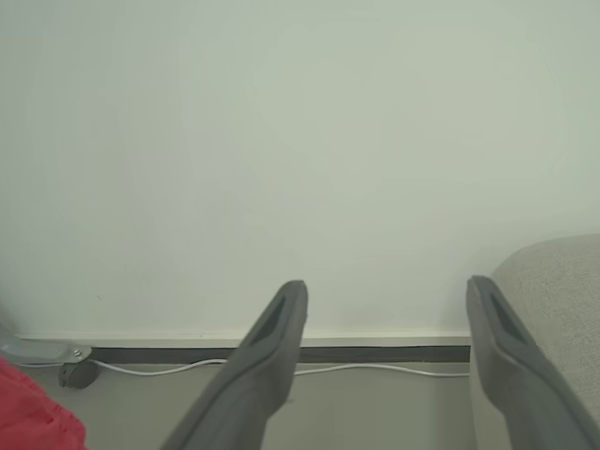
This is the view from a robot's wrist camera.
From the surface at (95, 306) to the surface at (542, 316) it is eighty-three centimetres.
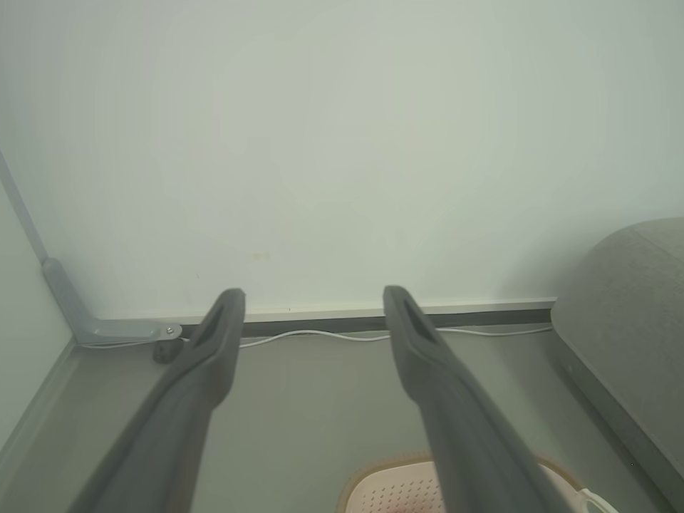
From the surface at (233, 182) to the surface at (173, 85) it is seventeen centimetres.
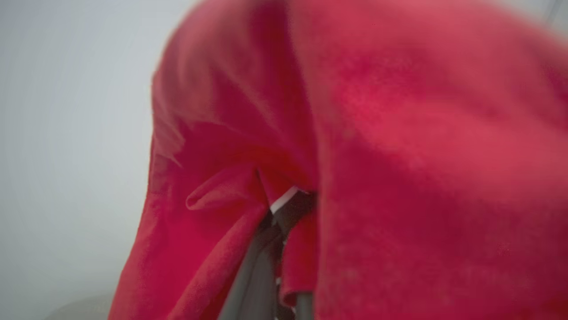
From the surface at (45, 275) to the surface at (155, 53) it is fifty-one centimetres.
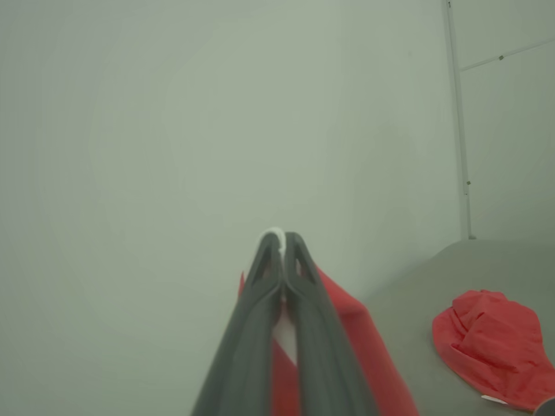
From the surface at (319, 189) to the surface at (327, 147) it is eleven centimetres.
